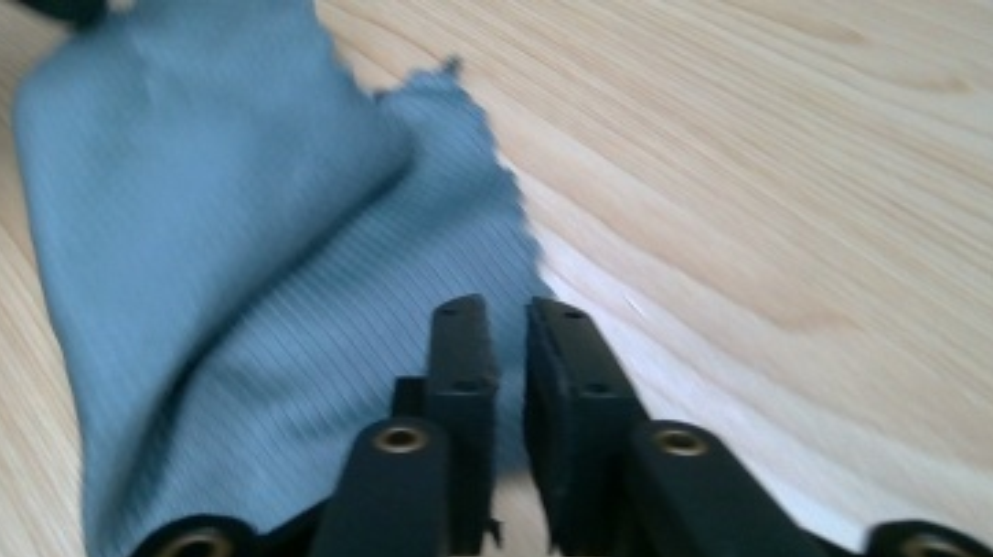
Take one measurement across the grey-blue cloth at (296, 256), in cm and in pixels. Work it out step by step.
Actual span ≈ 11.7 cm
Edge pixels: (47, 300), (522, 217)
Apparent span = √((522 − 47)² + (300 − 217)²) = 482 px
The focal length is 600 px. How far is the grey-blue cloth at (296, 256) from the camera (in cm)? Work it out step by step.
Distance from the camera = focal length × actual span / apparent span = 600 × 11.7 / 482 = 14.6 cm
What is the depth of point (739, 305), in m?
0.15
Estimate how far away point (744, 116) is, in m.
0.18
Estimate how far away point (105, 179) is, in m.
0.15
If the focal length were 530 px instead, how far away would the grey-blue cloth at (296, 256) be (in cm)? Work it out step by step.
Distance from the camera = focal length × actual span / apparent span = 530 × 11.7 / 482 = 12.9 cm
